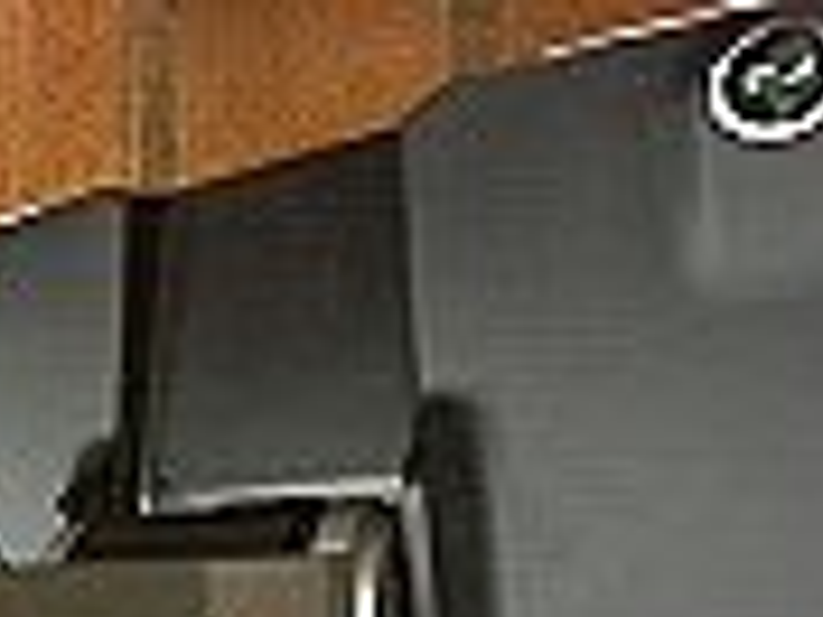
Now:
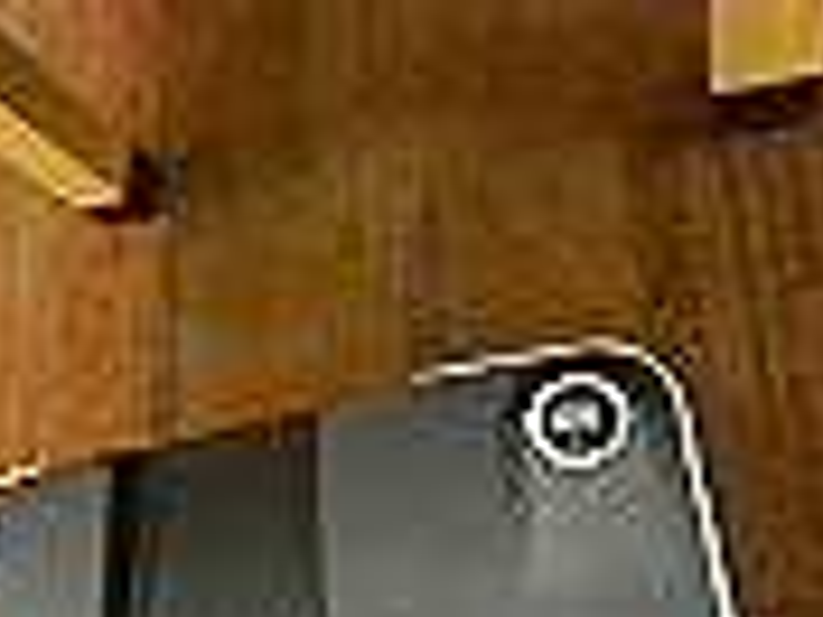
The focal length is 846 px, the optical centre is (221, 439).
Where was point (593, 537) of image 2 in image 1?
[791, 227]
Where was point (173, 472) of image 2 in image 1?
[199, 210]
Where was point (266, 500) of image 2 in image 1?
[324, 232]
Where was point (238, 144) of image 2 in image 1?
out of view
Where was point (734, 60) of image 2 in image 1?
out of view
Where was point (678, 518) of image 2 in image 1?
out of view
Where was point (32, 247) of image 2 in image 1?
out of view
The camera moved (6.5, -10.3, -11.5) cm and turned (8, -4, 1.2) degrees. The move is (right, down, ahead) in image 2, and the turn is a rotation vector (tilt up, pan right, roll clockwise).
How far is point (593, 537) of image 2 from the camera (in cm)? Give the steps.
In image 1: (791, 227)
Lens distortion: small
With the camera's turn undone = (791, 227) rotated by (-8, 4, -1.2) degrees = (861, 329)
Shift in x = 861 - 593 = 268 px
Pixels from centre = 861 - 221 = 640 px
Depth = (focal length * move right - pixels from centre * move ahead) / shift = (846 * 6.5 - 640 * (-11.5)) / 268 = (5499 - (-7360)) / 268 = 12859 / 268 = 48.0 cm
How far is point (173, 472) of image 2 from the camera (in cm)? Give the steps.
In image 1: (199, 210)
Lens distortion: small
With the camera's turn undone = (199, 210) rotated by (-8, 4, -1.2) degrees = (255, 333)
Shift in y = 333 - 472 = -139 px
Pixels from centre = 333 - 439 = -106 px
Depth = (focal length * move down - pixels from centre * move ahead) / shift = (846 * (-10.3) - (-106) * (-11.5)) / (-139) = (-8713.8 - 1219) / (-139) = -9932.8 / (-139) = 71.5 cm
